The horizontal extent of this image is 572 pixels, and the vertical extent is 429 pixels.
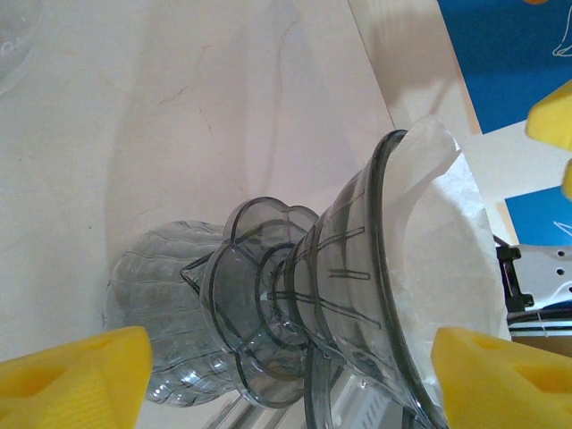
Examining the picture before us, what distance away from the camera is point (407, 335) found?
86mm

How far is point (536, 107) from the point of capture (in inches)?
6.67

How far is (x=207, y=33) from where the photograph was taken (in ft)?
1.04

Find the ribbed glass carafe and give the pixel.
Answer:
[165,334]

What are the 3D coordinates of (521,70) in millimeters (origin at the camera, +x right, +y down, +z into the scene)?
(380, -233, 562)

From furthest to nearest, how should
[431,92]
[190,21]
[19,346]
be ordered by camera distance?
[431,92]
[190,21]
[19,346]

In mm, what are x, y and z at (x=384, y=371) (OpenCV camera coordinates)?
(26, 41, 91)

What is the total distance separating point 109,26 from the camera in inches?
9.52

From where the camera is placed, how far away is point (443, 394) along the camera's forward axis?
0.09 meters

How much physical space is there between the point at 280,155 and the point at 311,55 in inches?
7.44

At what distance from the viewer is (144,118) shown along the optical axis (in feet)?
0.81

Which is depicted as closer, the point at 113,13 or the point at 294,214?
the point at 294,214

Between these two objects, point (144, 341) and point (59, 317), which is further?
point (59, 317)

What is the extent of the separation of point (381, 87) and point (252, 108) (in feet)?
1.42

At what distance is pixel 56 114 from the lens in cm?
20.2

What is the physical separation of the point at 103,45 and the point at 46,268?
0.15m

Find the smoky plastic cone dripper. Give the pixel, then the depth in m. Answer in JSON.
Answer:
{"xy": [357, 268], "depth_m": 0.093}

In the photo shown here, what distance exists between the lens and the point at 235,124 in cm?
31.7
